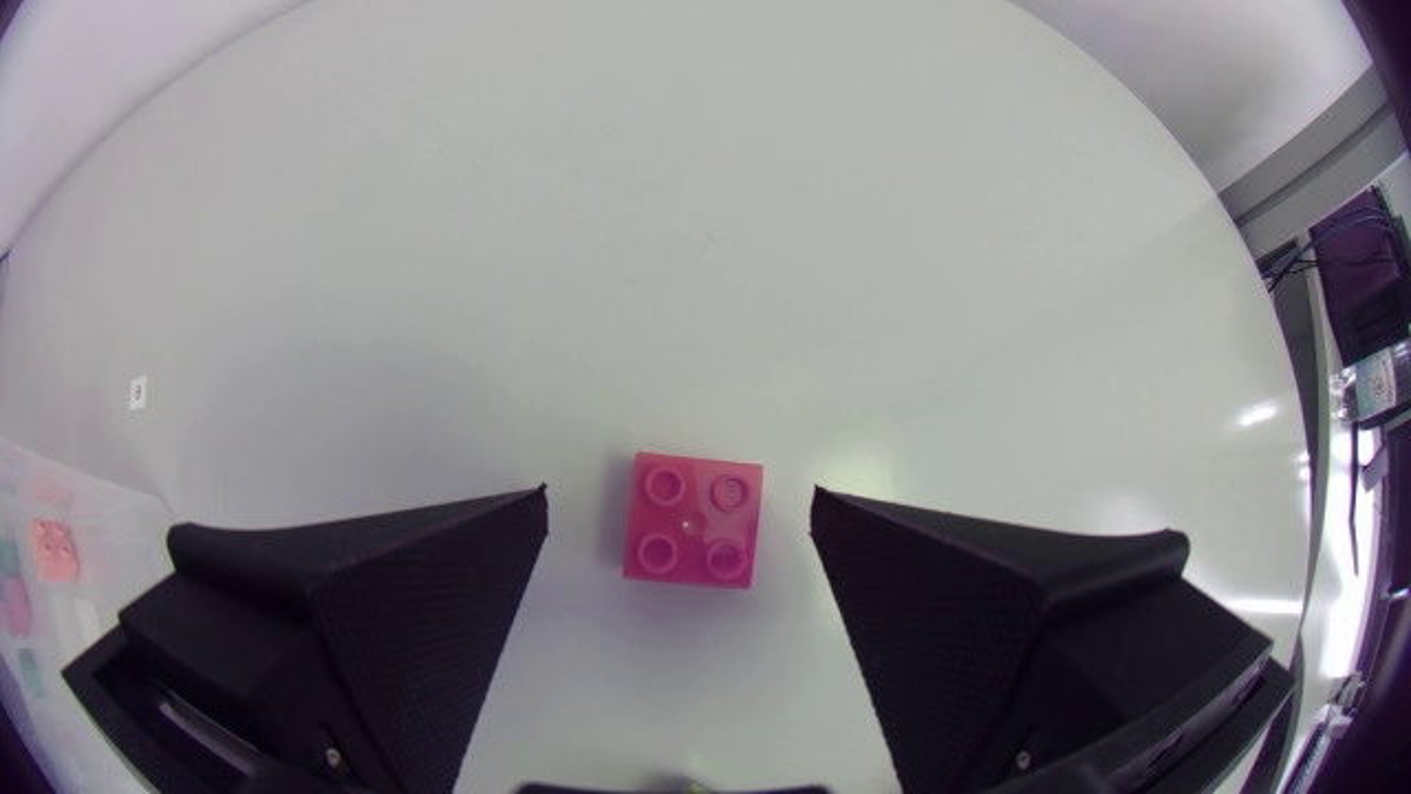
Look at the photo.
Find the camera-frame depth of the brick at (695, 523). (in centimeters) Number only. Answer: 11.4
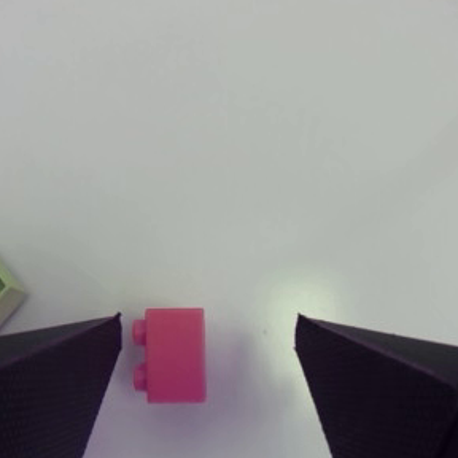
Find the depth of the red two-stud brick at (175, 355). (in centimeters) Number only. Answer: 10.9
